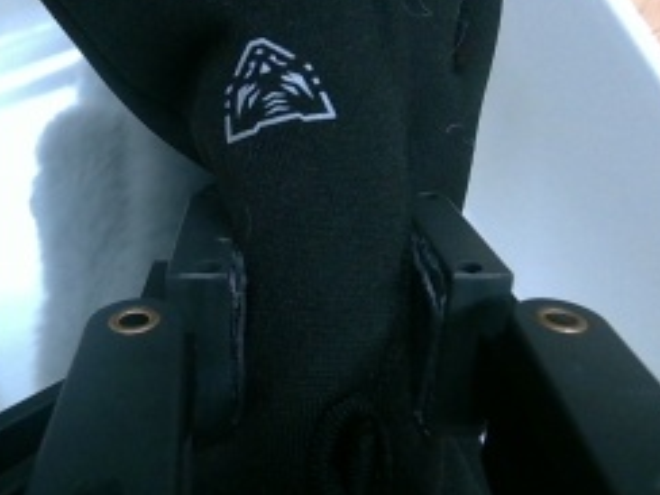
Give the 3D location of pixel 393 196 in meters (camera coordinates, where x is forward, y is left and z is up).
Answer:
(0.093, -0.010, 0.008)

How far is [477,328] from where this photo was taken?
0.086 metres

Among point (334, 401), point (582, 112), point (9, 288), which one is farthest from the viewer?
point (582, 112)

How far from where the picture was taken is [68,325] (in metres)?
0.194

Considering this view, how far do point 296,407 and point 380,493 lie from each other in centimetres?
1.8

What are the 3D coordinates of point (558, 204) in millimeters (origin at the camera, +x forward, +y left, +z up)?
(254, -94, 18)

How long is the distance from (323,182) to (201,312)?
2.7cm

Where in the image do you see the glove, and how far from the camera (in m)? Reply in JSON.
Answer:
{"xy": [323, 187], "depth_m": 0.089}

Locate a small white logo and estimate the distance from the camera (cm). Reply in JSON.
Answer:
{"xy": [277, 90], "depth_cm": 9.2}

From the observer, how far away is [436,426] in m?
0.090

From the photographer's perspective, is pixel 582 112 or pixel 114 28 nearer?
pixel 114 28

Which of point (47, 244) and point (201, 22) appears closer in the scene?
point (201, 22)

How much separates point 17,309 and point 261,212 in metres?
0.143

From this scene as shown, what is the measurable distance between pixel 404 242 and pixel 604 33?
239mm

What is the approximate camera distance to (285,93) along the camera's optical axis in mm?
92

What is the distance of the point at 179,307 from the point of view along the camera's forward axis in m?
0.080

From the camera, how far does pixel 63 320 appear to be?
19.4 cm

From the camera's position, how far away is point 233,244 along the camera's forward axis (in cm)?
8.9

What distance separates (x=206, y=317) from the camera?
0.081m
